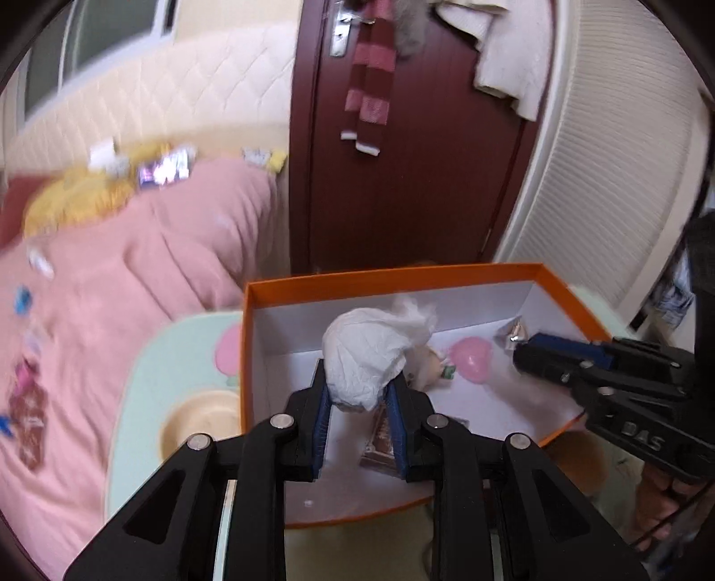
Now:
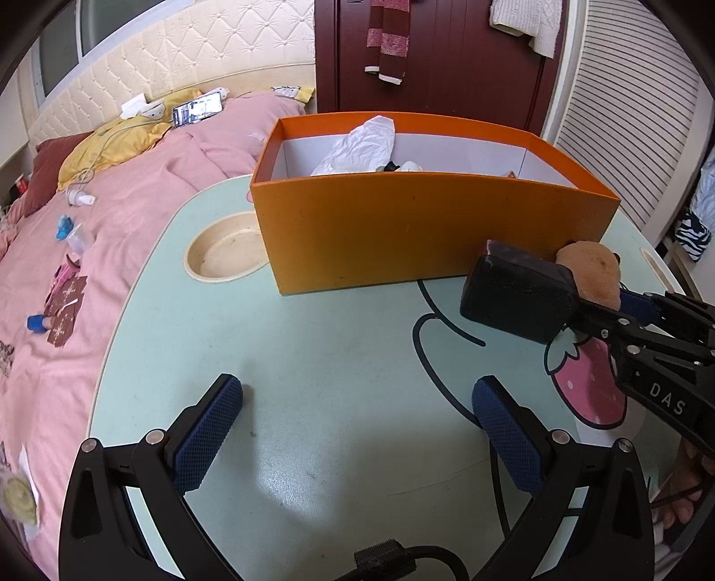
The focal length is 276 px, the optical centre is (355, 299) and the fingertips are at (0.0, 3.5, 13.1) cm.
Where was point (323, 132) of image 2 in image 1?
[304, 298]
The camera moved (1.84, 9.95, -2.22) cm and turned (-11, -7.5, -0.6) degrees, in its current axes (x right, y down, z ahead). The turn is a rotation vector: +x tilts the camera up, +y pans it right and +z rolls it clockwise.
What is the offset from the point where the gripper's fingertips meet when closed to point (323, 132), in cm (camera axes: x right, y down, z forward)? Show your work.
Match in image 1: (304, 298)
Lens distortion: too large to triangulate
Depth ~ 18.7 cm
Right of the camera ~ -2.5 cm
Down from the camera ~ -13.2 cm
From the fingertips = (right, down, depth) - fingertips = (-2.5, -13.2, 18.7) - (0.0, 3.5, 13.1) = (-2.5, -16.7, 5.6) cm
Between the fingers? no
